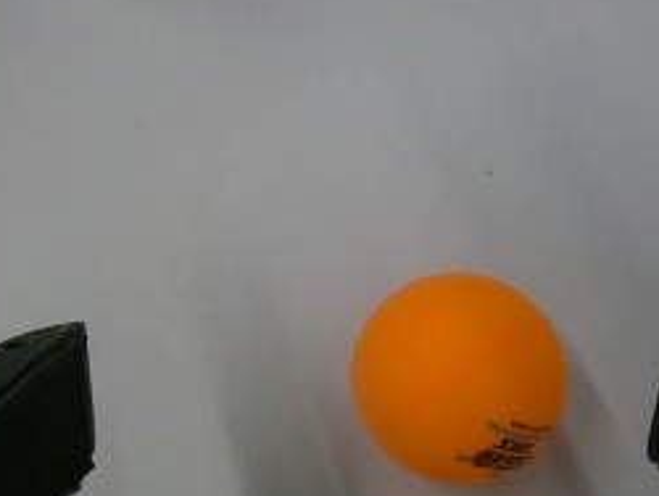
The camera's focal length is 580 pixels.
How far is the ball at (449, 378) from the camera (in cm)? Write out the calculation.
True size ≈ 3.8 cm
Opposite edges: (351, 378), (565, 378)
Size in pixels = 565 - 351 = 214 px
Depth = focal length · true size / size in pixels = 580 · 3.8 / 214 = 10.3 cm
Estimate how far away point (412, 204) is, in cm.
15.2
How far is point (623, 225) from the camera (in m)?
0.142
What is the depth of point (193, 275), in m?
0.154
